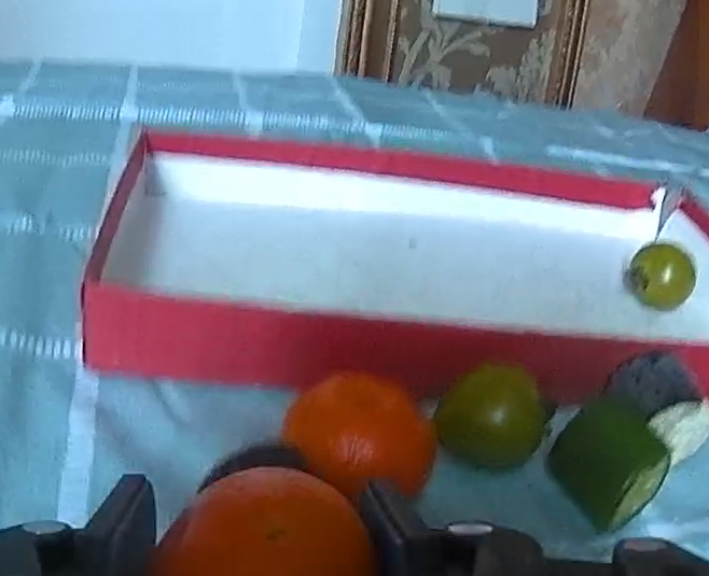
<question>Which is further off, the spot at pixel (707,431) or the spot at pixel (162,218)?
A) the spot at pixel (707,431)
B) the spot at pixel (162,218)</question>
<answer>B</answer>
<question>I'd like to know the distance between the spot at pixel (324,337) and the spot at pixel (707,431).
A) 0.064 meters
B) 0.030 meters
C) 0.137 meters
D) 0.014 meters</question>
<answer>C</answer>
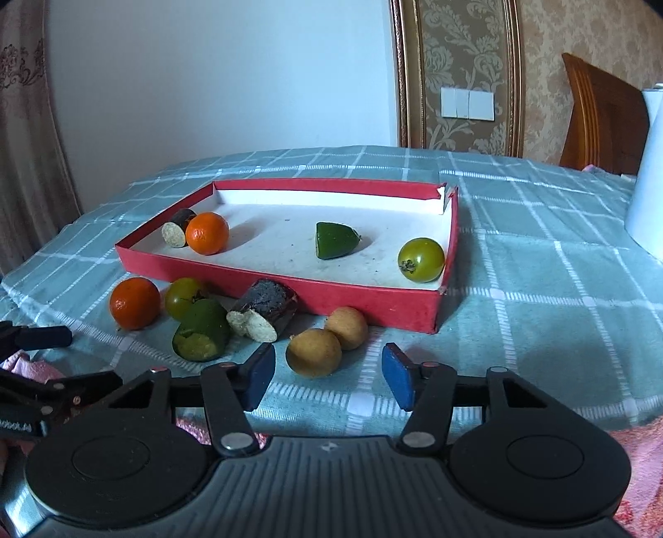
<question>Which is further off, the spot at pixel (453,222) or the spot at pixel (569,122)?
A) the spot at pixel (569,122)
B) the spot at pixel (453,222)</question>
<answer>A</answer>
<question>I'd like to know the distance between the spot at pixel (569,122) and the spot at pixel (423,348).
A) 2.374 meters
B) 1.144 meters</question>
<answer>B</answer>
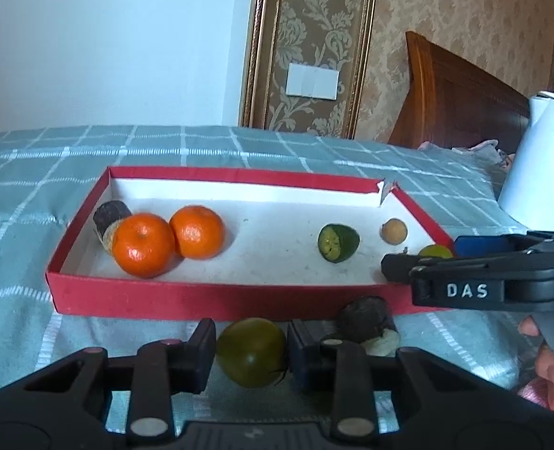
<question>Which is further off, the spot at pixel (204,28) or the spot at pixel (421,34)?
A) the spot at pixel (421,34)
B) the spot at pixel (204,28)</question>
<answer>A</answer>
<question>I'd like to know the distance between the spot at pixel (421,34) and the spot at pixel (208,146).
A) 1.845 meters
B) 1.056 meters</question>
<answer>B</answer>
